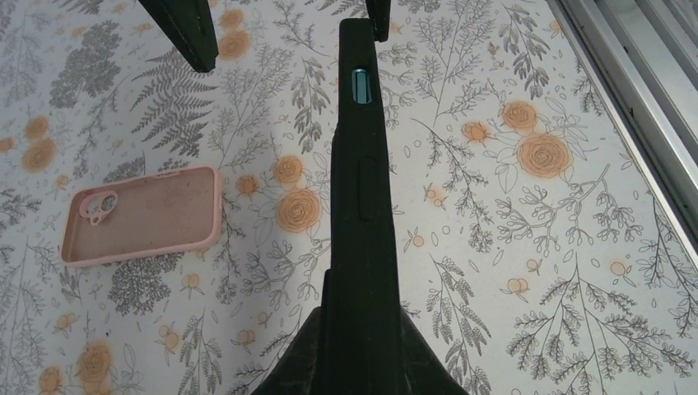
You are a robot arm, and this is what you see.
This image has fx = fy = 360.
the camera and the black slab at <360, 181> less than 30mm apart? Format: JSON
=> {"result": false}
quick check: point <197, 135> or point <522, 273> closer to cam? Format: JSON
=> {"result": "point <522, 273>"}
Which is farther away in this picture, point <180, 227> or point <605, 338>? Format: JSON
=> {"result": "point <180, 227>"}
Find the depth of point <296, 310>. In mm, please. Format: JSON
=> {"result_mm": 271}
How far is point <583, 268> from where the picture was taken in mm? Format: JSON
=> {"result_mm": 247}
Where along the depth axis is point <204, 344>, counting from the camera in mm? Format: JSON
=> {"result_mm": 274}
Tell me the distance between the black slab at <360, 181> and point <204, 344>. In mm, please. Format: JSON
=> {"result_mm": 259}
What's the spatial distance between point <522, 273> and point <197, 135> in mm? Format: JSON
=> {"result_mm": 313}
